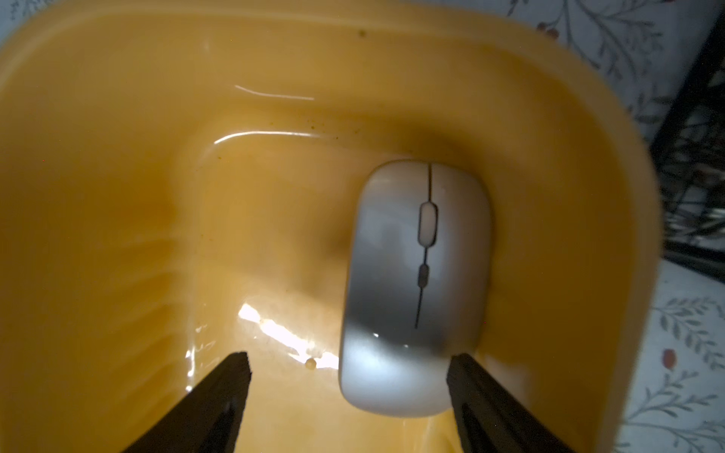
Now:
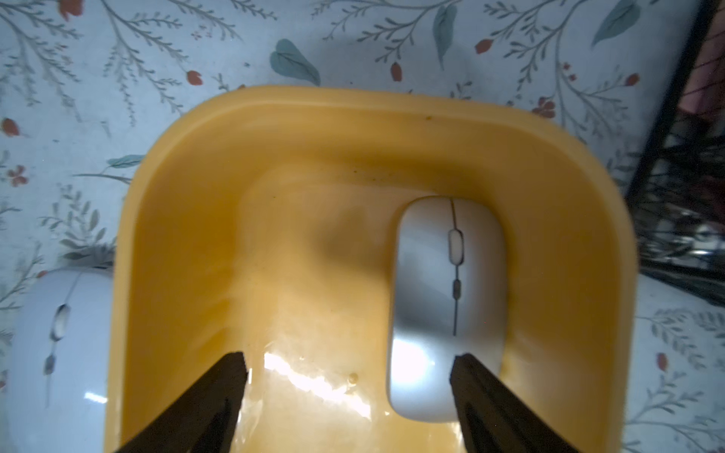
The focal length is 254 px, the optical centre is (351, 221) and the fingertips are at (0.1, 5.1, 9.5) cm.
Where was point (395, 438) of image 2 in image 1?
[354, 427]
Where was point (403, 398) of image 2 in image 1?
[356, 391]
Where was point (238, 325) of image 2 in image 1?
[183, 302]
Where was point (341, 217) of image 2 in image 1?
[297, 184]
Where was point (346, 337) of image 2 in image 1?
[302, 320]
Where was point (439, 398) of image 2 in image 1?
[394, 393]
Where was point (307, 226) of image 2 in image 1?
[258, 193]
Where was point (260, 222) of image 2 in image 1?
[204, 189]
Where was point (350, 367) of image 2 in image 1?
[306, 352]
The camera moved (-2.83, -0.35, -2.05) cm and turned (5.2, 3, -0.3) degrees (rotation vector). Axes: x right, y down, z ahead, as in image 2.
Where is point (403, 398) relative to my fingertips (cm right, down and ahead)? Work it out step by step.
In image 1: (356, 391)
Lens distortion: small
Corrected for the turn = (356, 391) rotated by (-5.2, -3, 0.3) degrees = (342, 427)
Shift in x = 342 - 403 = -61 px
Pixels from centre = 342 - 351 = -9 px
Depth = (focal length * move right - pixels from centre * move ahead) / shift = (254 * (-2.83) - (-9) * (-2.05)) / (-61) = (-718.82 - 18.45) / (-61) = -737.27 / (-61) = 12.1 cm
Right of the camera ≈ 2.5 cm
Down from the camera ≈ 7.9 cm
From the fingertips = (right, down, depth) - fingertips = (2.5, 7.9, 12.1) - (0.1, 5.1, 9.5) = (2.4, 2.8, 2.6) cm
Between the fingers? no
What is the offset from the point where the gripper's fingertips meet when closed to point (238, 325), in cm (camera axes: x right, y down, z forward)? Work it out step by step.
In image 1: (183, 302)
Lens distortion: small
Corrected for the turn = (183, 302) rotated by (-5.2, -3, 0.3) degrees = (156, 331)
Shift in x = 156 - 238 = -82 px
Pixels from centre = 156 - 351 = -195 px
Depth = (focal length * move right - pixels from centre * move ahead) / shift = (254 * (-2.83) - (-195) * (-2.05)) / (-82) = (-718.82 - 399.75) / (-82) = -1118.57 / (-82) = 13.6 cm
Right of the camera ≈ -6.1 cm
Down from the camera ≈ 5.3 cm
From the fingertips = (right, down, depth) - fingertips = (-6.1, 5.3, 13.6) - (0.1, 5.1, 9.5) = (-6.2, 0.2, 4.1) cm
Between the fingers? no
